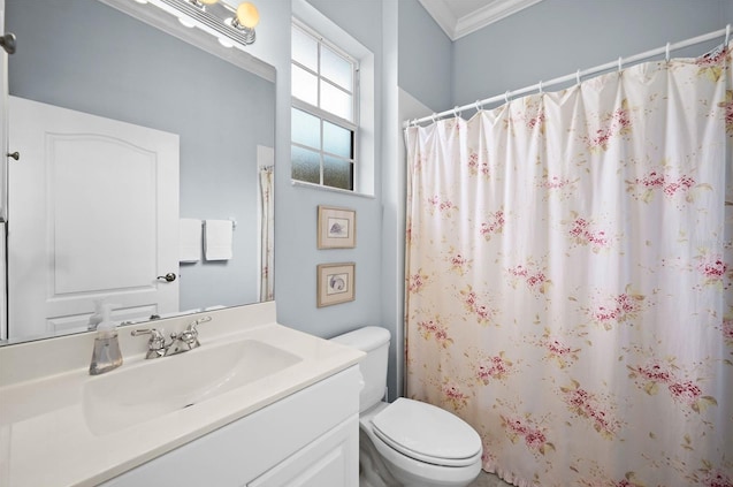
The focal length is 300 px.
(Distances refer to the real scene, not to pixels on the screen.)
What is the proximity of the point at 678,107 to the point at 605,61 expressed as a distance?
0.89 m

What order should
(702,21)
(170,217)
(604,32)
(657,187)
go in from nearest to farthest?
(170,217) < (657,187) < (702,21) < (604,32)

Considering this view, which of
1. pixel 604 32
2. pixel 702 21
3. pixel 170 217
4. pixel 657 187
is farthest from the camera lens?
pixel 604 32

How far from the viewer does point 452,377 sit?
5.60 ft

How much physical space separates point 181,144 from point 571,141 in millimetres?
1583

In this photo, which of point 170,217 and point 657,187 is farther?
point 657,187

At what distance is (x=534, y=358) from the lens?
1.45 metres

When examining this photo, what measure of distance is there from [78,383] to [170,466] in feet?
1.38

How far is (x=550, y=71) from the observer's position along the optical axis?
77.8 inches

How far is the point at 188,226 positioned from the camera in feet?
3.45

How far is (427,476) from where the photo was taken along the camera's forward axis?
1129 millimetres

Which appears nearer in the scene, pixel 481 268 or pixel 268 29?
pixel 268 29

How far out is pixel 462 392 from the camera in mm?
1673

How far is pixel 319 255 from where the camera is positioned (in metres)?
1.52

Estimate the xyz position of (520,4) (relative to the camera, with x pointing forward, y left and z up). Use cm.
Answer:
(203, -103, 160)

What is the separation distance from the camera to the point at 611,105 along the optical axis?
1.27 meters

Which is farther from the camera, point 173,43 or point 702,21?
point 702,21

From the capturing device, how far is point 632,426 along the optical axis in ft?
4.09

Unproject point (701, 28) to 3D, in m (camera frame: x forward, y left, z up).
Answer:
(1.51, -1.67, 1.07)

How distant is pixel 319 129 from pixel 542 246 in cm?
133

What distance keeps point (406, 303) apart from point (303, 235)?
0.81 meters

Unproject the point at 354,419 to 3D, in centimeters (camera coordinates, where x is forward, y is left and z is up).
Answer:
(95, 4, -55)

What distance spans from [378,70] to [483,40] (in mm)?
985
